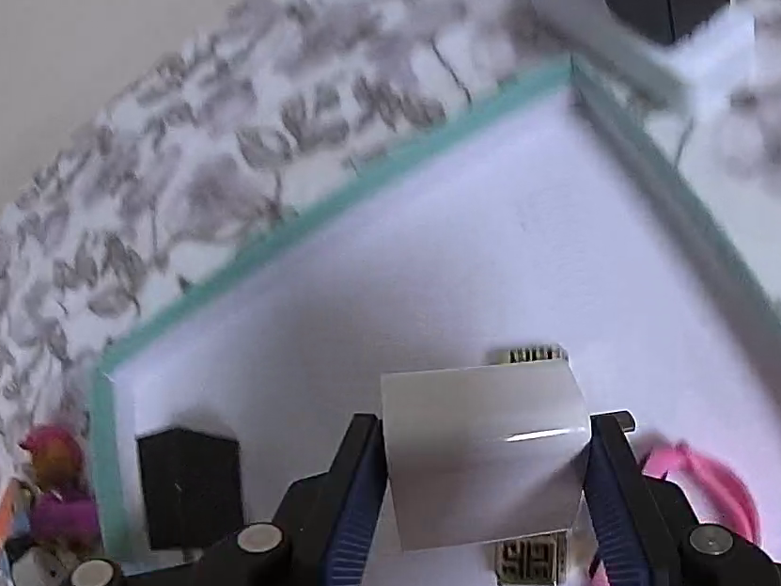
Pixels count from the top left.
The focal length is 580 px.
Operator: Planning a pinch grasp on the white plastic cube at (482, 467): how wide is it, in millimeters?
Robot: 40 mm
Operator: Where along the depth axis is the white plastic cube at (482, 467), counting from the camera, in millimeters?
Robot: 112 mm
